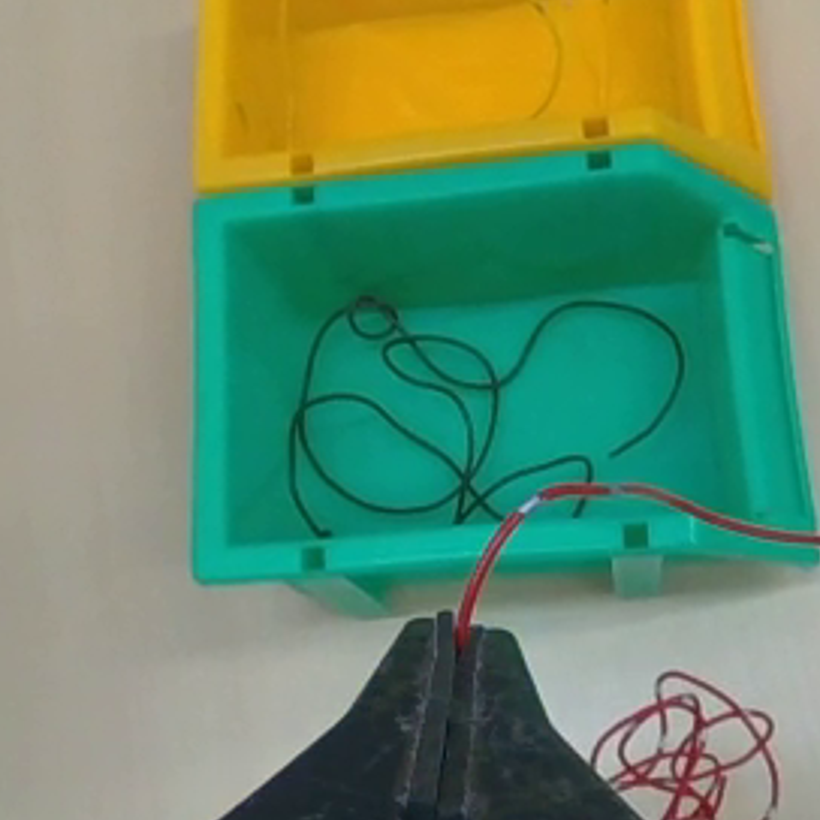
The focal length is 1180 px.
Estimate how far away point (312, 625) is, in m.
0.403
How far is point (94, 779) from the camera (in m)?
0.400
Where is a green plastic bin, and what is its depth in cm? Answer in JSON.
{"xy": [471, 245], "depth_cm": 37.5}
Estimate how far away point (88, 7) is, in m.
0.471
